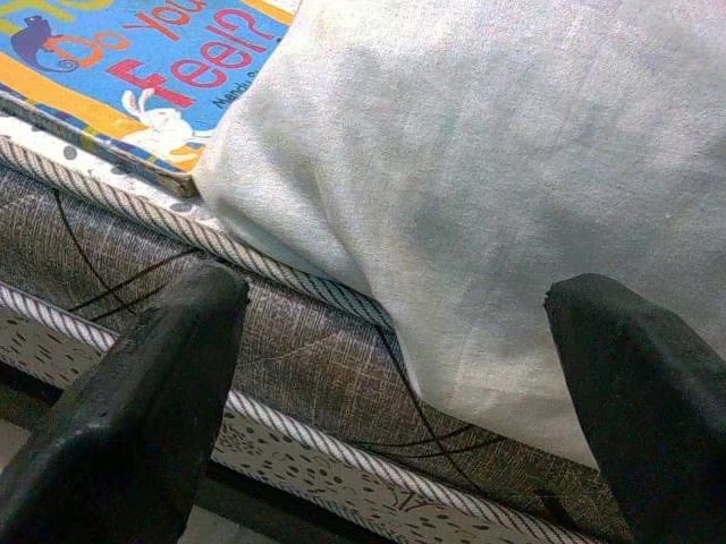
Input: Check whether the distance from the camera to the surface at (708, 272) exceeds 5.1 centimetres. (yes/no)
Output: Yes.
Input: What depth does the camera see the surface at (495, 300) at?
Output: Estimated at 13.1 centimetres.
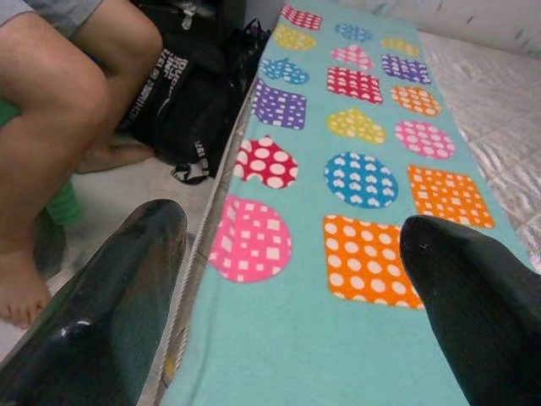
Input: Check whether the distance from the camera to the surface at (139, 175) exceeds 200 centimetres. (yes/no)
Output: No.
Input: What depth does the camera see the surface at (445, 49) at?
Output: Estimated at 115.2 centimetres.
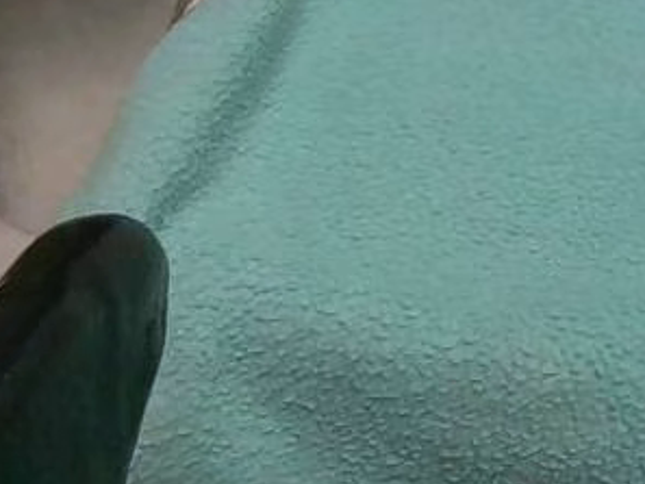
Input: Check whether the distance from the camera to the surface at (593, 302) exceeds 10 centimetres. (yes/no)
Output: Yes.
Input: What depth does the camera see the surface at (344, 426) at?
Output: Estimated at 17.5 centimetres.
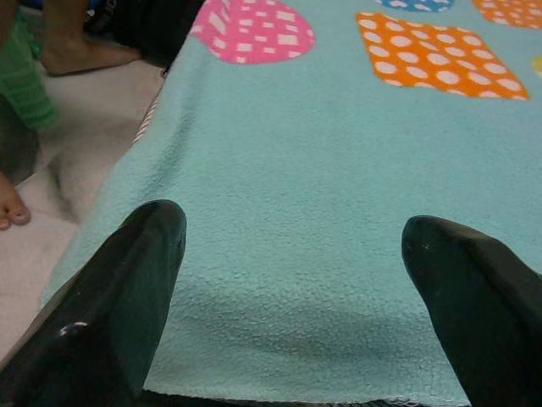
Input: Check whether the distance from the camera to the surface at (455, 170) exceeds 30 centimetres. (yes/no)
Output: No.
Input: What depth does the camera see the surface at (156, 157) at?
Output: Estimated at 19.4 centimetres.
